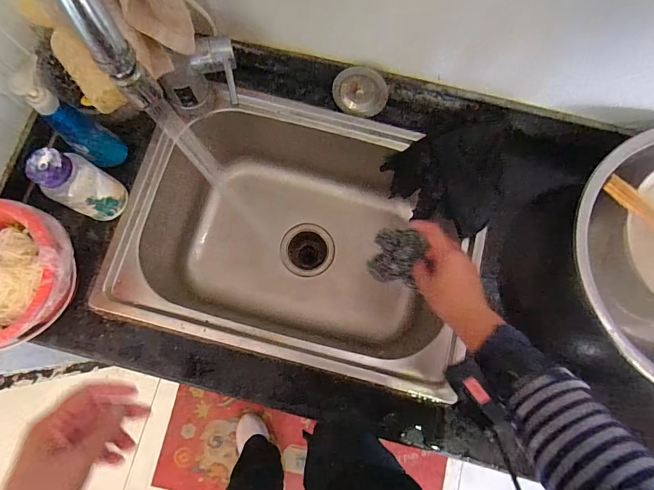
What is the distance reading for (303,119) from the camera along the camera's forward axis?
623 millimetres

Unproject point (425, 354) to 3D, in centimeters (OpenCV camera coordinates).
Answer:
(14.3, 15.9, 54.1)

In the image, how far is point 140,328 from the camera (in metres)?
0.538

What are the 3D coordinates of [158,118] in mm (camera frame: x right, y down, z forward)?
(-255, -191, 567)

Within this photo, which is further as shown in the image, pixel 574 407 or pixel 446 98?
pixel 446 98

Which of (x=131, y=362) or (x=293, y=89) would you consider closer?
(x=131, y=362)

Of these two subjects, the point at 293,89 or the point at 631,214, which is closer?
the point at 631,214

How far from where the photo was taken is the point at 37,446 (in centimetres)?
30.8

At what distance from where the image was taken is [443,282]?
47.1 cm

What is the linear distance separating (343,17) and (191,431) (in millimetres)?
1228

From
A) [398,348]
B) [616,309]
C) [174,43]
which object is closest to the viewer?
[174,43]

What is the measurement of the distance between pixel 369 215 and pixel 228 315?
34.7 cm

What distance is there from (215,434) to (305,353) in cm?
84.9

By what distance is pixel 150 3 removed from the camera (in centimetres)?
28.2

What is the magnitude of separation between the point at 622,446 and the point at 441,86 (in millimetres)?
479

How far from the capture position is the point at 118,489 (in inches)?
46.00

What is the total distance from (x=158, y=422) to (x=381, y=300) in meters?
0.938

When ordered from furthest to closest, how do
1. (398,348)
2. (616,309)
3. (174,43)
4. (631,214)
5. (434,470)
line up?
(434,470) → (398,348) → (616,309) → (631,214) → (174,43)

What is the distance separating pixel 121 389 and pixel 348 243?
49.5cm

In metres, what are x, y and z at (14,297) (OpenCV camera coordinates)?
(-0.384, 0.065, 0.460)

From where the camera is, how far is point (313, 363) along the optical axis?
54.2 cm

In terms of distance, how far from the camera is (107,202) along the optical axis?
0.522 meters

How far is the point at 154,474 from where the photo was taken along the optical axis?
1182 mm
